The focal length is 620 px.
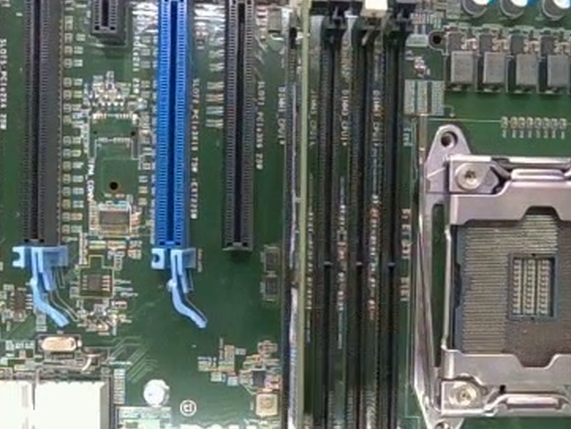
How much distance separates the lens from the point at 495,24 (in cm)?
20.5

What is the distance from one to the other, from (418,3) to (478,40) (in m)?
0.023

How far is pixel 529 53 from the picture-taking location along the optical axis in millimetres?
205

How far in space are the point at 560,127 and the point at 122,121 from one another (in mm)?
142

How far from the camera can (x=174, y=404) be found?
196 millimetres

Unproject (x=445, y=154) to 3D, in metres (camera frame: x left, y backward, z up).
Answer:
(-0.051, -0.202, 0.019)

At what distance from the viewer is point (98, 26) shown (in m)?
0.194

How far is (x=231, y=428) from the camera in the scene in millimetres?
196

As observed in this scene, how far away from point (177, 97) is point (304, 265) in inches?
2.53

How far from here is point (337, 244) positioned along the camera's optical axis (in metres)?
0.199

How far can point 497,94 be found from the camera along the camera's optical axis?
204mm

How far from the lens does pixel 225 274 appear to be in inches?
7.84

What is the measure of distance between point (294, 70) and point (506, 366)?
4.57 inches

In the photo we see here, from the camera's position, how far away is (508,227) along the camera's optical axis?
19.9cm

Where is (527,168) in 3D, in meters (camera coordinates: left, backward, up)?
(-0.077, -0.199, 0.015)

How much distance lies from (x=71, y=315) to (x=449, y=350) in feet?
0.397

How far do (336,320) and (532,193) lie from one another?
0.242 ft

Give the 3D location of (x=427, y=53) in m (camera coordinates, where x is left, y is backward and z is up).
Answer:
(-0.046, -0.204, 0.052)
